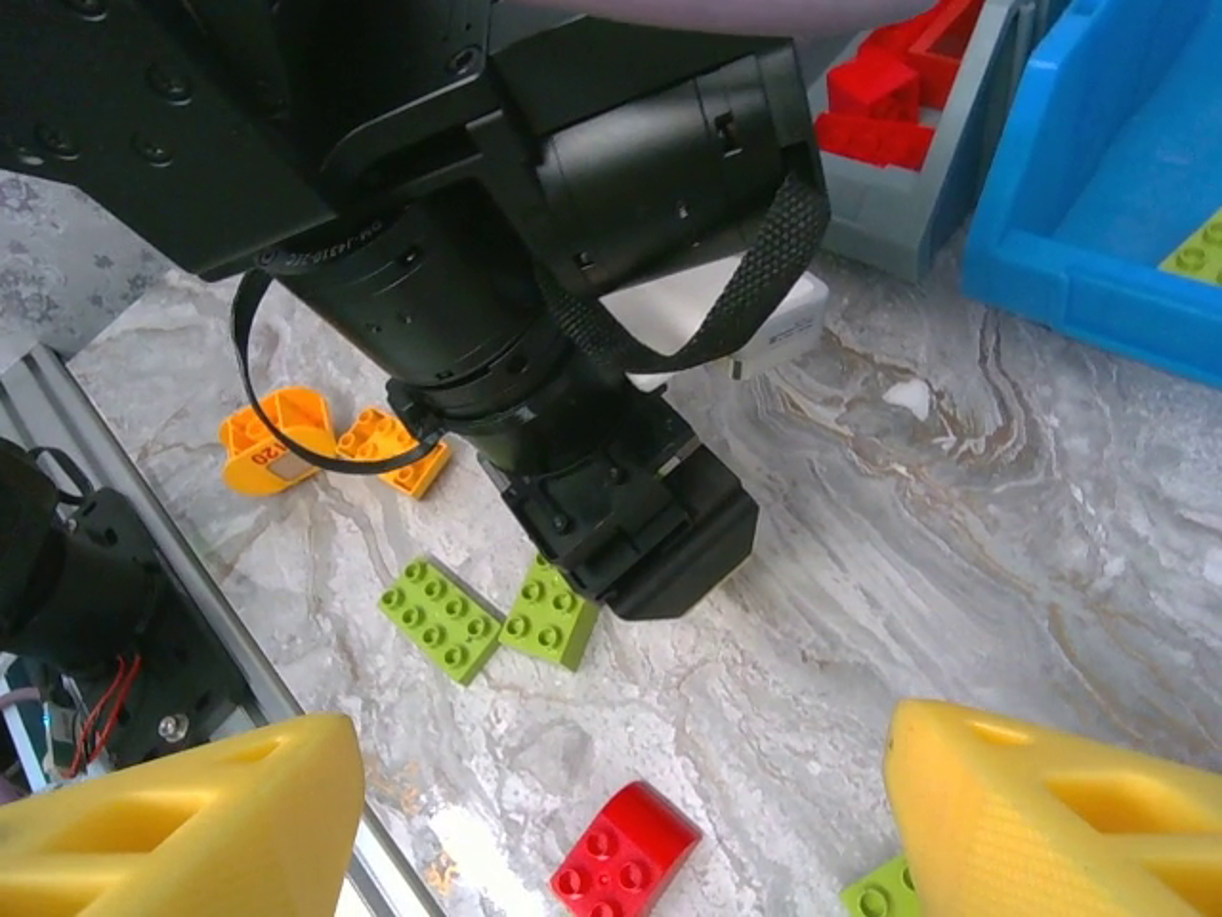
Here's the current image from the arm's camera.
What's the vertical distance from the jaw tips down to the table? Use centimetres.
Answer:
The drop is 21.0 cm.
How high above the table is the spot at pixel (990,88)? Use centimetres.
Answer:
It's 8.8 cm up.
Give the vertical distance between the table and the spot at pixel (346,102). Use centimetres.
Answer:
Its height is 23.8 cm.
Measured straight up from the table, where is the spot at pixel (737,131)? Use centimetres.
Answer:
Its height is 21.3 cm.
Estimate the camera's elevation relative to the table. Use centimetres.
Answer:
The camera is at 30.5 cm.
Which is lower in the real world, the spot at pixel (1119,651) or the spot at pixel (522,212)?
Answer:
It's the spot at pixel (1119,651).
